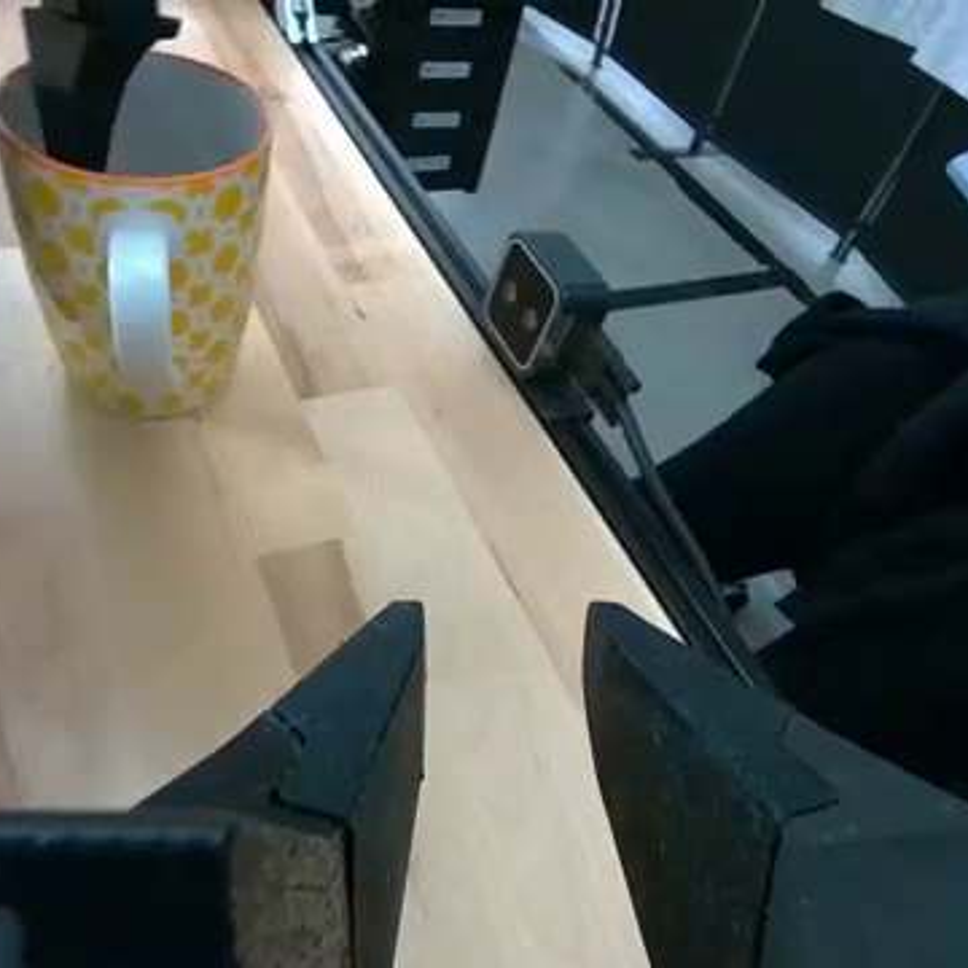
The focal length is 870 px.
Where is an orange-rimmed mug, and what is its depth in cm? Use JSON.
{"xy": [141, 232], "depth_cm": 25.3}
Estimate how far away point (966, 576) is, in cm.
65.4
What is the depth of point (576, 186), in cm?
227.0
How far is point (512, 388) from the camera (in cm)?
37.6
